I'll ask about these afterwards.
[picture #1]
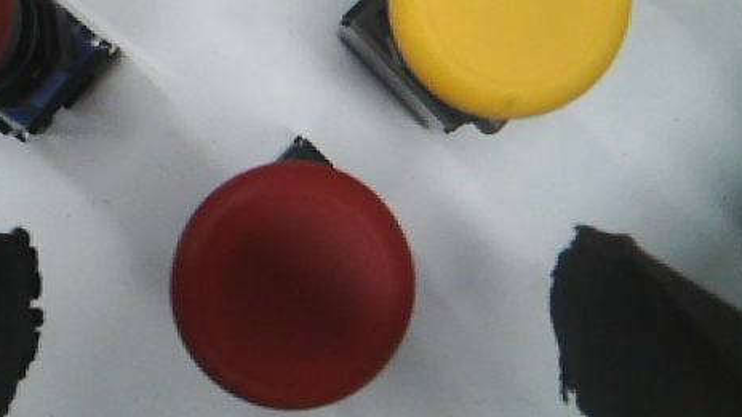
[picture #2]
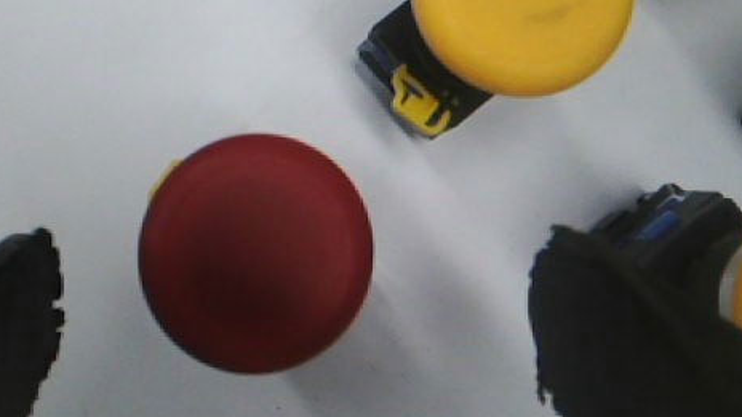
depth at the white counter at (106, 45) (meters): 0.206
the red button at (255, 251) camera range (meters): 0.127
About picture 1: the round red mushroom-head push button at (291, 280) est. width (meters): 0.038
